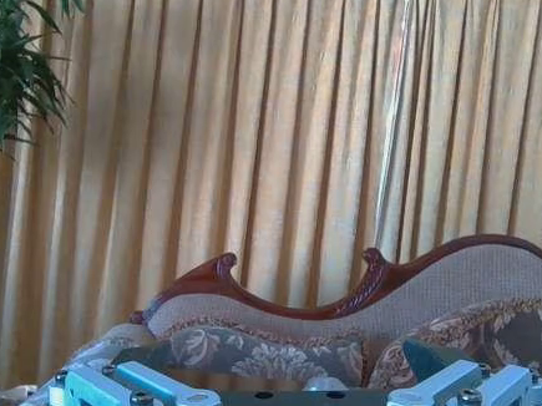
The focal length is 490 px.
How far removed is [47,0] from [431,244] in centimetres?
222.0

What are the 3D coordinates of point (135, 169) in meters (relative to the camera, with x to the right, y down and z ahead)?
(-0.664, -0.158, 2.399)

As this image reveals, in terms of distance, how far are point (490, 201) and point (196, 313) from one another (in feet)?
5.394

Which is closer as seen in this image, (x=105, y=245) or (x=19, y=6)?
(x=19, y=6)

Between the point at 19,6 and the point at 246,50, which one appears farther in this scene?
the point at 246,50

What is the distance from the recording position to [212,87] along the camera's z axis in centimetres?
242.8

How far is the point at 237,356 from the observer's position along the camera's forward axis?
156.8 centimetres

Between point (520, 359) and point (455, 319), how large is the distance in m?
0.237

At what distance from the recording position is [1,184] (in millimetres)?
2328

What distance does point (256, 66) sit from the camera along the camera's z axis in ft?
8.007

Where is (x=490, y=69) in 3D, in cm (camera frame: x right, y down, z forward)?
(111.2, -67.7, 254.9)

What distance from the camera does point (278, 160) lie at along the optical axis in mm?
2423

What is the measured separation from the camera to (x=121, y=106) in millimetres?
2393

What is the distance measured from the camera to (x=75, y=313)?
235.1 centimetres

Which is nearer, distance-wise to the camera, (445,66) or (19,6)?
(19,6)

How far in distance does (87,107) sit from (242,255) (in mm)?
1032

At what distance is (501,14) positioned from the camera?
2.563 m

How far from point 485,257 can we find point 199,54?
62.65 inches

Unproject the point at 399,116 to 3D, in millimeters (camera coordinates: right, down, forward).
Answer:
(633, -425, 2469)

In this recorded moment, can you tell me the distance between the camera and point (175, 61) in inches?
95.17

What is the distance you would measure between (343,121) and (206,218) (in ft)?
2.705
